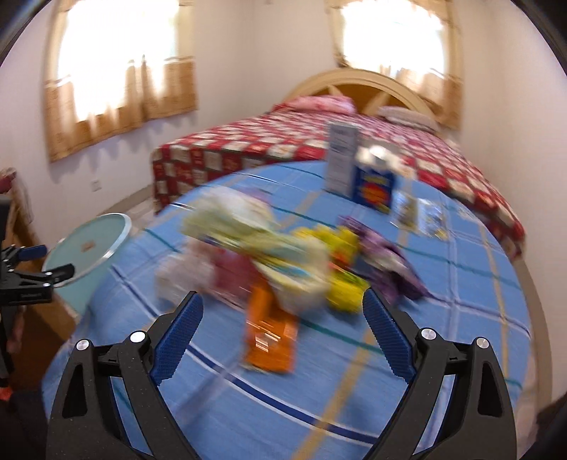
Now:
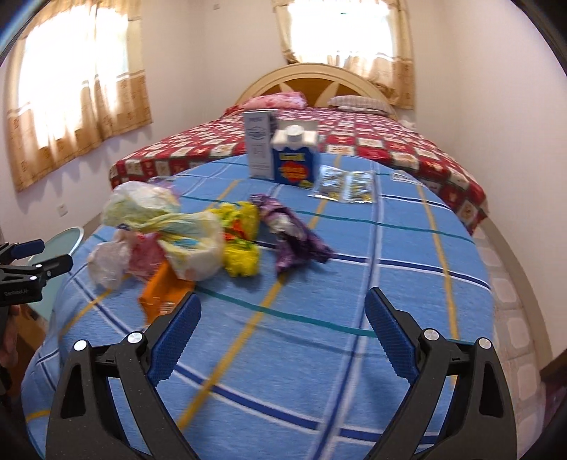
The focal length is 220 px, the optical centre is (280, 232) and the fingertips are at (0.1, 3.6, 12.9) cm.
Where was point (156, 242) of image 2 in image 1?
[250, 263]
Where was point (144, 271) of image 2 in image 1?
[230, 294]
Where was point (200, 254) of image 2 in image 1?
[313, 288]
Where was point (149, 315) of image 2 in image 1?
[250, 352]
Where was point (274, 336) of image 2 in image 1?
[381, 374]
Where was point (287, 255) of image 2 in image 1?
[390, 292]
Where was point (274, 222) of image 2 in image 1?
[382, 259]
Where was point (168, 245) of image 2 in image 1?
[271, 271]
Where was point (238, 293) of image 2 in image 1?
[340, 327]
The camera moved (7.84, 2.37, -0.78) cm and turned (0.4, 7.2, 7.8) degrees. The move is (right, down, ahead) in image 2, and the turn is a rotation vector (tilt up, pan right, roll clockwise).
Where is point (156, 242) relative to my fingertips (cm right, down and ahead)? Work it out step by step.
In image 1: (250, 263)
Lens distortion: too large to triangulate
Depth by eye ≈ 19.8 cm
Right of the camera ≈ -12.7 cm
Down from the camera ≈ 1.1 cm
From the fingertips = (right, down, depth) − fingertips = (-12.7, 1.1, 19.8) − (0.1, 3.6, 12.9) = (-12.8, -2.5, 6.9) cm
Between the fingers? no
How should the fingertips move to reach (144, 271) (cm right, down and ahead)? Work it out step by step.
In image 1: (230, 294)
Lens distortion: too large to triangulate
Depth by eye ≈ 19.7 cm
Right of the camera ≈ -14.4 cm
Down from the camera ≈ 4.2 cm
From the fingertips = (right, down, depth) − fingertips = (-14.4, 4.2, 19.7) − (0.1, 3.6, 12.9) = (-14.5, 0.6, 6.8) cm
Between the fingers? no
